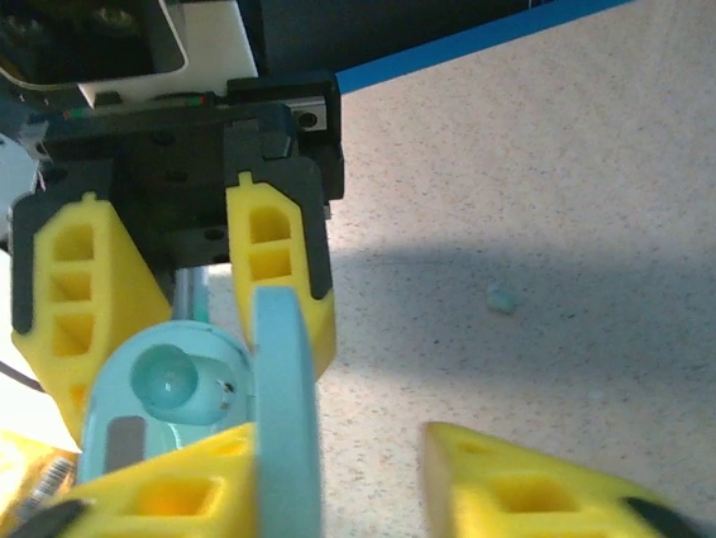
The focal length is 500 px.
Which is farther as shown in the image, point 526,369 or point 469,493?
point 526,369

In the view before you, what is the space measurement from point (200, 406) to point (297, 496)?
0.047 m

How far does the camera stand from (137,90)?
0.487ft

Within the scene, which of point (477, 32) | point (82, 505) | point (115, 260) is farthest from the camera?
point (477, 32)

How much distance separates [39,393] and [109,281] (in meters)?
0.415

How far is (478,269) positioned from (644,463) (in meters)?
0.186

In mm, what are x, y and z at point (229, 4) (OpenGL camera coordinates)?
(-37, 75, -138)

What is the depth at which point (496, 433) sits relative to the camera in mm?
347

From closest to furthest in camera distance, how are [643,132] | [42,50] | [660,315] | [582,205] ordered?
1. [42,50]
2. [660,315]
3. [582,205]
4. [643,132]

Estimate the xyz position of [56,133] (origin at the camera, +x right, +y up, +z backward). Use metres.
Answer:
(-0.087, 0.039, -0.139)

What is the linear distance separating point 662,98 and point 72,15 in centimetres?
56.9

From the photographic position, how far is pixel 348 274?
46.0 centimetres

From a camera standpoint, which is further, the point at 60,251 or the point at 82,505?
the point at 60,251

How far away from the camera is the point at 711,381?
0.339 meters

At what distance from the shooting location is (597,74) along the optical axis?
1.836 feet

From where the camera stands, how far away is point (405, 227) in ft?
1.575

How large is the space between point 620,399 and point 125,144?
13.54 inches

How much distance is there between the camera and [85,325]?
0.404 ft

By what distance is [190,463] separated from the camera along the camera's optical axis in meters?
0.073

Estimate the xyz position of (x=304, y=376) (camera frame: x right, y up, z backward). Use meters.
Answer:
(-0.009, -0.018, -0.081)

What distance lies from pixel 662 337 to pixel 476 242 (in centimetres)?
16.2

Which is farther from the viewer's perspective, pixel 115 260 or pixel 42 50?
pixel 115 260

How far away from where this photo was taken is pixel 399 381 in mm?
386
